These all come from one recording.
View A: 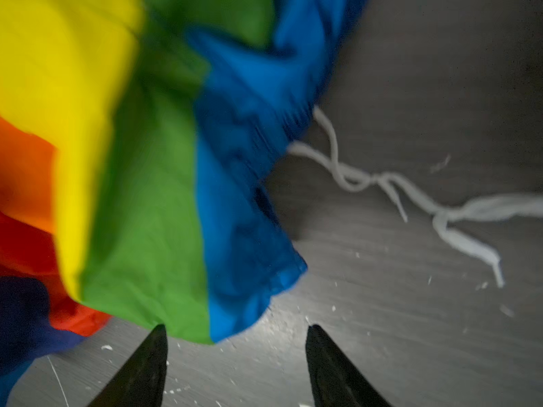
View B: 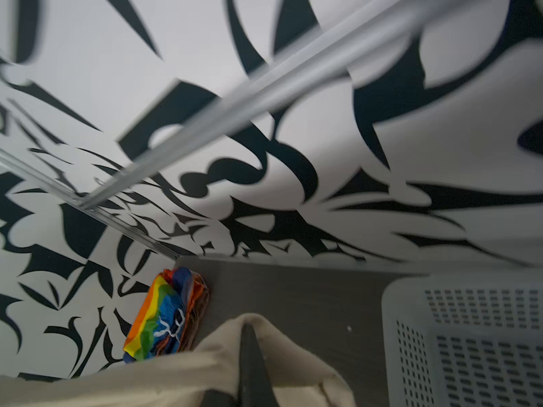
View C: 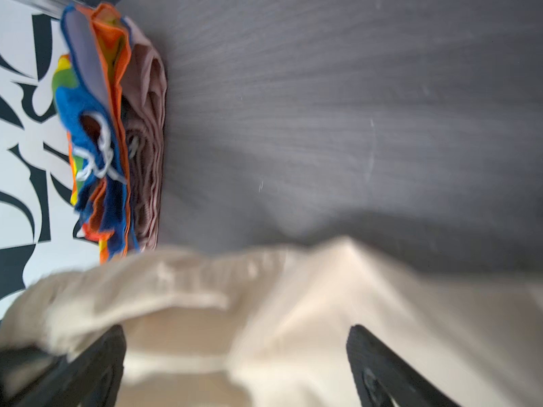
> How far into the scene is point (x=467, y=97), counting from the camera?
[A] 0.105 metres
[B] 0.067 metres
A
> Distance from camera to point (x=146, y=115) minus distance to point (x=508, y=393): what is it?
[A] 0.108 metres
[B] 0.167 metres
B
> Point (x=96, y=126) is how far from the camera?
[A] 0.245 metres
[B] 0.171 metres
A
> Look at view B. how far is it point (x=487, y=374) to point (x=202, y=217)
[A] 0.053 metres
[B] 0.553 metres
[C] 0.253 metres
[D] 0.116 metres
B
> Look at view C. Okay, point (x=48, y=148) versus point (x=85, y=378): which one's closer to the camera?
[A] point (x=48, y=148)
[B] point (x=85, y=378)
B
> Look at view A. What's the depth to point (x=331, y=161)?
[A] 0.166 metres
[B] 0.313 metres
A
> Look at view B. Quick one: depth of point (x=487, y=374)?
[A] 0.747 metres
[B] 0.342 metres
B
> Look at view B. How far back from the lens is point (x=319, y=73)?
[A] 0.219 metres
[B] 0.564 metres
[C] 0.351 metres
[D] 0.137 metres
A
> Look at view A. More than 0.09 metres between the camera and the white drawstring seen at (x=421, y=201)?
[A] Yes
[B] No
A
